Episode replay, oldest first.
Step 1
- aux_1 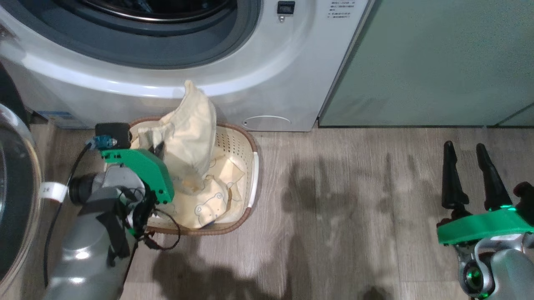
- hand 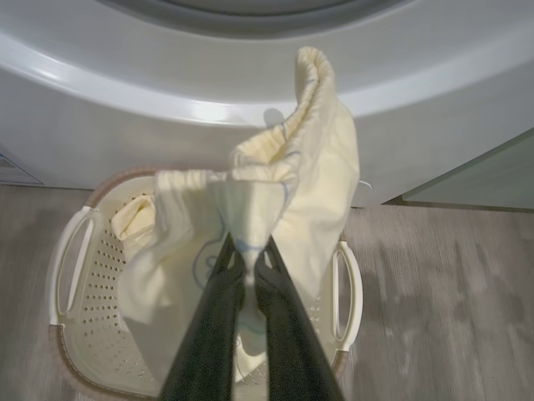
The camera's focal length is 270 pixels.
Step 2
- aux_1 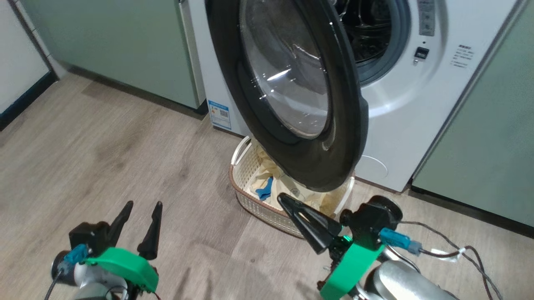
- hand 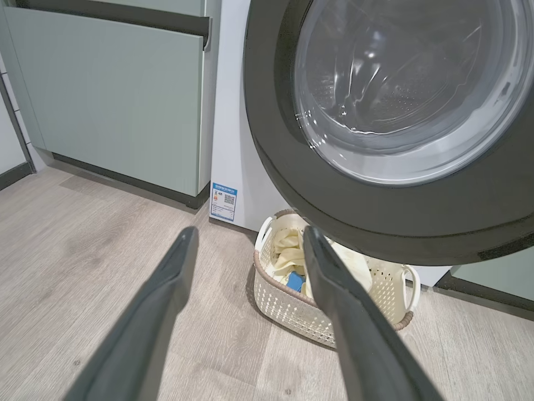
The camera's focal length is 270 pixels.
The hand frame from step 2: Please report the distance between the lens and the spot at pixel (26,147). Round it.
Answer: approximately 80 centimeters
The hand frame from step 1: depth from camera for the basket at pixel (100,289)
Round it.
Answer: approximately 31 centimeters
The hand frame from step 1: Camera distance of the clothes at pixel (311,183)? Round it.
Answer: approximately 12 centimeters
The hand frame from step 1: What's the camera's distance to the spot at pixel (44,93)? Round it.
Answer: approximately 19 centimeters
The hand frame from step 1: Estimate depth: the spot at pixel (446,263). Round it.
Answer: approximately 52 centimeters
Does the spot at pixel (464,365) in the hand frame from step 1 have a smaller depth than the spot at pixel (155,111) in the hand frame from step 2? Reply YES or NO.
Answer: YES
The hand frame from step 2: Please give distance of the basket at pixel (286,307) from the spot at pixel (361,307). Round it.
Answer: approximately 47 centimeters
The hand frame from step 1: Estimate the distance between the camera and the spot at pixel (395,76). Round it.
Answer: approximately 20 centimeters
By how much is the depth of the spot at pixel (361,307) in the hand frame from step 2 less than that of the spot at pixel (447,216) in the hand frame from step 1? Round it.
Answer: 49 centimeters
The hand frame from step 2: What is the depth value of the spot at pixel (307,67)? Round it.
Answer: approximately 49 centimeters
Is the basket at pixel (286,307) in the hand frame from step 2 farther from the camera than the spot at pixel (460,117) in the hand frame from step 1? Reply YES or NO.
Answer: YES
